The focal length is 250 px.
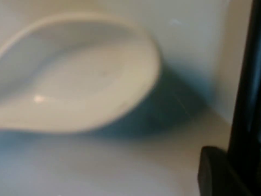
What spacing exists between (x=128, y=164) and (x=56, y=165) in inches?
1.47

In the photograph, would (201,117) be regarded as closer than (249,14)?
No

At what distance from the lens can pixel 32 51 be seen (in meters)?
0.102

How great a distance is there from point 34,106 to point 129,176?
60 millimetres

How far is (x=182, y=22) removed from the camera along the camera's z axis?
9.6 centimetres

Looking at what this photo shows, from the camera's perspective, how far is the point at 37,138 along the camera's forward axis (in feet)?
0.400

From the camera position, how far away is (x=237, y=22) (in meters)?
0.096

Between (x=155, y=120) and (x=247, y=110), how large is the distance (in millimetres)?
40

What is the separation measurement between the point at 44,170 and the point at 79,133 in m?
0.030

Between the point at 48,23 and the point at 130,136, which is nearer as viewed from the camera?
the point at 48,23

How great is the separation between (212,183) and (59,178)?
0.277 ft

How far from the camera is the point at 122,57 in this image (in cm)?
10.3

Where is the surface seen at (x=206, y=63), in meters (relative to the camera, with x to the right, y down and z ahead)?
(0.032, -0.015, 0.103)

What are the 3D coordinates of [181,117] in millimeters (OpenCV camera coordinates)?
(24, 9, 115)

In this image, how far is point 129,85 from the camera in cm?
10.8

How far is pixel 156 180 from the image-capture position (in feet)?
0.435

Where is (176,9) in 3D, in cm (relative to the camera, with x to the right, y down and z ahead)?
(1.7, -3.3, 9.4)

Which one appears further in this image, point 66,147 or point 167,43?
point 66,147

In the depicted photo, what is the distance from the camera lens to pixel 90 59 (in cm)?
10.4

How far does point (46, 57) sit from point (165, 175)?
83 mm

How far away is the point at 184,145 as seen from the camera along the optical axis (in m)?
0.122
